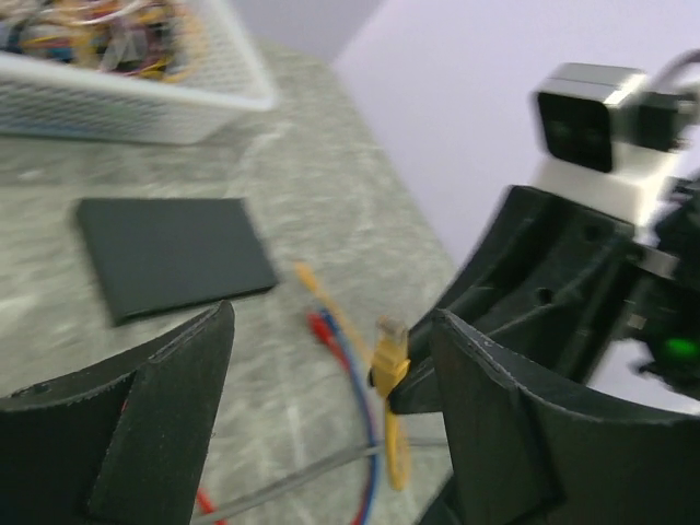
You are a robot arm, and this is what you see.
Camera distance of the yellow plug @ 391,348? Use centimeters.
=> ~18.4 centimeters
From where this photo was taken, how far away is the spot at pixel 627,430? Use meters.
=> ~0.046 meters
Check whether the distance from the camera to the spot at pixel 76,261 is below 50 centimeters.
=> yes
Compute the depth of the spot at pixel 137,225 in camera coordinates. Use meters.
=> ~0.342 meters
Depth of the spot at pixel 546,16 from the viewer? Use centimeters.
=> ~64.8 centimeters
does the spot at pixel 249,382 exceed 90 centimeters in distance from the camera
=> no
